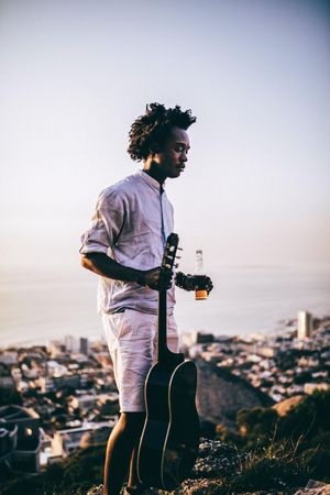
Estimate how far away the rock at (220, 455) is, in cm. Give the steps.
Endpoints: (196, 459), (243, 459)
Real span ≈ 30.6 cm
Span in pixels = 243 − 196 = 47 px
Focal length ≈ 570 px
Depth = focal length × real span / span in pixels = 570 × 30.6 / 47 = 371.1 cm
